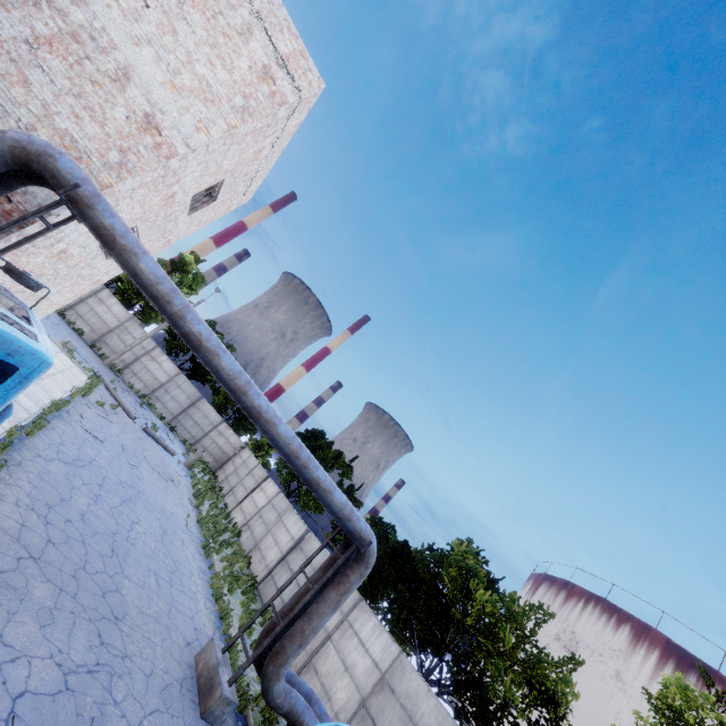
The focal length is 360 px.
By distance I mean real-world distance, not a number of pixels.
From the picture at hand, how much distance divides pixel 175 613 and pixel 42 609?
4.57 meters

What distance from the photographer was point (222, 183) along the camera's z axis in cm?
1372

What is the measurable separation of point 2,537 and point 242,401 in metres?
5.03

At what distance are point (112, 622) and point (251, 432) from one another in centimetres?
3167

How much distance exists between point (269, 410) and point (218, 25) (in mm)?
9861

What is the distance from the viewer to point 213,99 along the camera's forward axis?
30.6 feet

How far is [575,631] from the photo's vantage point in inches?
2421

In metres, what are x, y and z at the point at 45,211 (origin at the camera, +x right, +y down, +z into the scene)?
(-5.58, -2.66, 6.39)

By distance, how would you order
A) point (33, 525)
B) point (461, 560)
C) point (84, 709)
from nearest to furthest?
point (84, 709)
point (33, 525)
point (461, 560)

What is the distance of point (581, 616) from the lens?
62812mm

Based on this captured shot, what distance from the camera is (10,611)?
596 centimetres

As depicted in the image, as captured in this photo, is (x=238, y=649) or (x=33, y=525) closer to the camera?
(x=33, y=525)

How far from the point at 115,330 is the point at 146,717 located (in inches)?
1150

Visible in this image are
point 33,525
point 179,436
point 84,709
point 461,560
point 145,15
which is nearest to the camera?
point 84,709

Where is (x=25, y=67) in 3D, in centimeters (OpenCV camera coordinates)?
(-706, -618, 759)

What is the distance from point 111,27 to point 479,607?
2023 cm

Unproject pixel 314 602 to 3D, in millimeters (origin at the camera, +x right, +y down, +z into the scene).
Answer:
(-1292, 6429, 9727)

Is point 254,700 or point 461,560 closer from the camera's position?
point 254,700

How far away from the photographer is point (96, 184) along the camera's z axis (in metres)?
8.30

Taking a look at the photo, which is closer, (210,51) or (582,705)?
(210,51)

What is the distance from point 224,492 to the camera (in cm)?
2939

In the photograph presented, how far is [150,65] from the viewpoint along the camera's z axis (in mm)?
8625

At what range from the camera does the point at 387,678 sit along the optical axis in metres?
11.8
